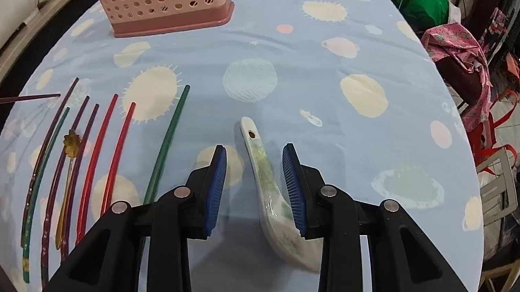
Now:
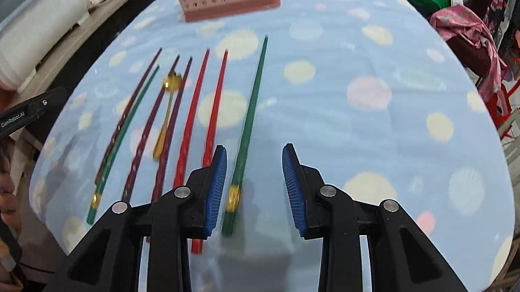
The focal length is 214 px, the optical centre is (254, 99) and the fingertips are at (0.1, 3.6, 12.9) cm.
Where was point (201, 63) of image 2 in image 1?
[103, 118]
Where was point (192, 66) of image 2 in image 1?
[96, 120]
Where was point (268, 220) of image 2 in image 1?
out of view
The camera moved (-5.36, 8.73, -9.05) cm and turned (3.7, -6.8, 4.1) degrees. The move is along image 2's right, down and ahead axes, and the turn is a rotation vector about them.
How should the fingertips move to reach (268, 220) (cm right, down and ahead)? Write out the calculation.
Match in image 1: out of view, so can't triangulate
Depth by eye ≈ 13.9 cm
Right of the camera ≈ 1.0 cm
Down from the camera ≈ 9.0 cm
Offset = (right, down, depth) - fingertips = (1.0, 9.0, 13.9) - (0.1, 3.6, 12.9) = (0.9, 5.4, 1.0) cm
Would the fingertips close on that exact spot? no
